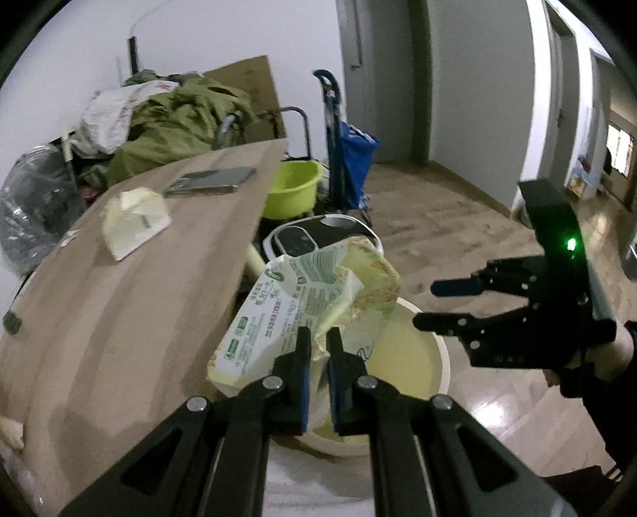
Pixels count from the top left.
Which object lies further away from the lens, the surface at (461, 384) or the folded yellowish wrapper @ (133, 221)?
the surface at (461, 384)
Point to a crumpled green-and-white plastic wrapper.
(303, 306)
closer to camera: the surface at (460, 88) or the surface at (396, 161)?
the surface at (460, 88)
